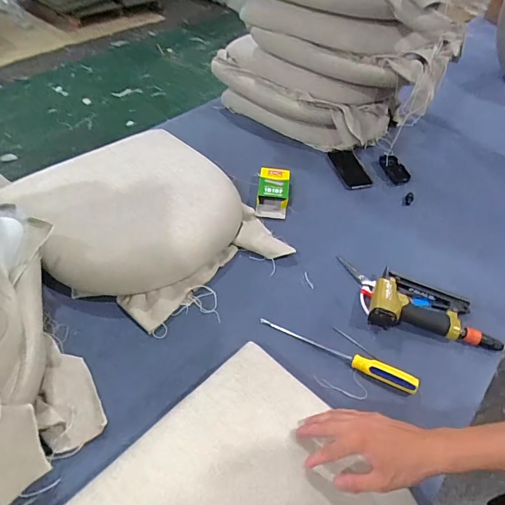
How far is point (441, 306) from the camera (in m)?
0.75
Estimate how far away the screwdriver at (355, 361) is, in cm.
71.1
